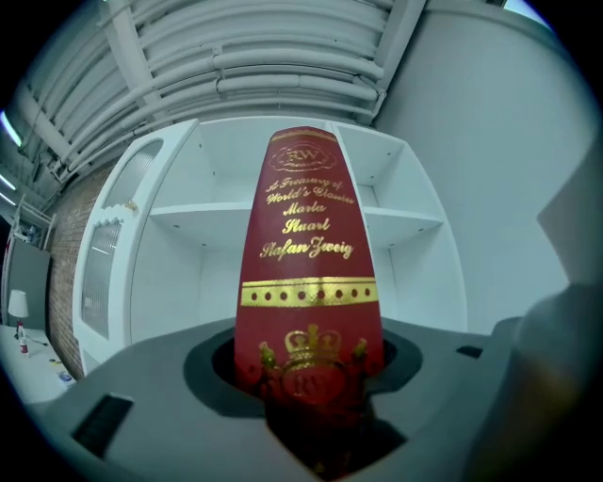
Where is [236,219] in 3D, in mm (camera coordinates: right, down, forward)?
(-118, -38, 243)

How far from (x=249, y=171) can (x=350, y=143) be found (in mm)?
371

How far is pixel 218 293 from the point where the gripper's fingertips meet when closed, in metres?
0.38

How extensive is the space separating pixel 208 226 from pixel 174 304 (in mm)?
209

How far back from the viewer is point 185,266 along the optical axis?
1.002 ft

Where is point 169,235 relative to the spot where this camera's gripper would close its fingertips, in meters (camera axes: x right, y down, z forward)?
(-0.303, -0.064, 0.138)

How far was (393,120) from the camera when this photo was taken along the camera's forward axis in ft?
2.37

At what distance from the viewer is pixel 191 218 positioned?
0.23 metres

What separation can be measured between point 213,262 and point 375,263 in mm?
539

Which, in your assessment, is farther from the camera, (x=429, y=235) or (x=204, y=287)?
(x=204, y=287)

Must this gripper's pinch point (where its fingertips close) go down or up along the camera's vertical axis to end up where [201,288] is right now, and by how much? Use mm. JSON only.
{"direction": "down", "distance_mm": 93}

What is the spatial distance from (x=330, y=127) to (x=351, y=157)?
15.0 centimetres

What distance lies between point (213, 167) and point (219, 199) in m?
0.12

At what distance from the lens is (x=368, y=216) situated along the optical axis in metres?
0.25

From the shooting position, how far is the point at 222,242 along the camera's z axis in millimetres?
338

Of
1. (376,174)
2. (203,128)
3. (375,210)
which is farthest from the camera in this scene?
(376,174)

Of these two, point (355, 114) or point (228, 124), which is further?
point (355, 114)

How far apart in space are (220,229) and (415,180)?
55.8cm

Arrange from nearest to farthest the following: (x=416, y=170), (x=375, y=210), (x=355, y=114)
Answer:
(x=375, y=210) → (x=416, y=170) → (x=355, y=114)

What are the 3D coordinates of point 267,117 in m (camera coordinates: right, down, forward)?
(-0.097, -0.345, 0.316)

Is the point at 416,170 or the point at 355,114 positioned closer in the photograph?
the point at 416,170

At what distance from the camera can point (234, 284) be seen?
0.39m

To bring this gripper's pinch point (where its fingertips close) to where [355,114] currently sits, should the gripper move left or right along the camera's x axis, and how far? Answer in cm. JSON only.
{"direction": "right", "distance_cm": 39.6}

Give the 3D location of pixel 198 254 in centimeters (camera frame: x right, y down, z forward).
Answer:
(-31.0, 4.2, 37.0)

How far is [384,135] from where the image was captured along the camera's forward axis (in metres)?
0.36

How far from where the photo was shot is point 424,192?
0.33m

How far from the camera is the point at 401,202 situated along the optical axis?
42.6cm
